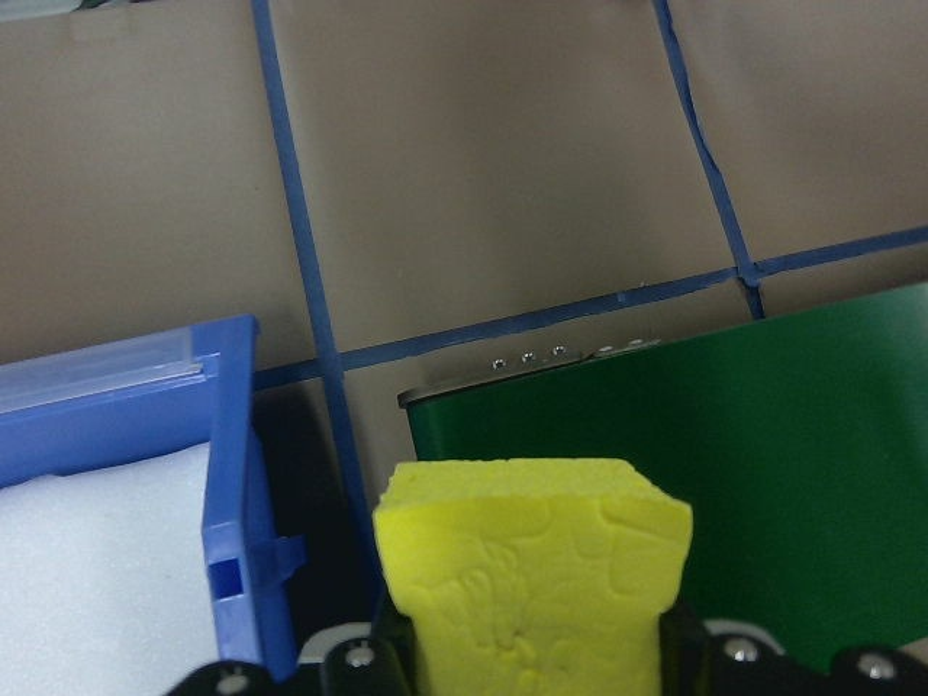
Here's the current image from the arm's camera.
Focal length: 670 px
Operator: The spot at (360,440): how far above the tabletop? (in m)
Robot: 0.000 m
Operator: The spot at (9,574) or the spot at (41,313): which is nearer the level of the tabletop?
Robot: The spot at (41,313)
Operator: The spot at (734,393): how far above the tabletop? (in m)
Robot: 0.070 m
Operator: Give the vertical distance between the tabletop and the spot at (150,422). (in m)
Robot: 0.048 m
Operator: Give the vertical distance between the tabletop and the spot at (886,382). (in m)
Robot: 0.069 m
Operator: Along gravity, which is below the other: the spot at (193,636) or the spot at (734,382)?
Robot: The spot at (193,636)
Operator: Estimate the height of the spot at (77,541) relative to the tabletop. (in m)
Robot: 0.034 m
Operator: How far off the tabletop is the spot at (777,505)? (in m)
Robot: 0.071 m
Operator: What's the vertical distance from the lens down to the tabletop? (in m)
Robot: 0.349 m
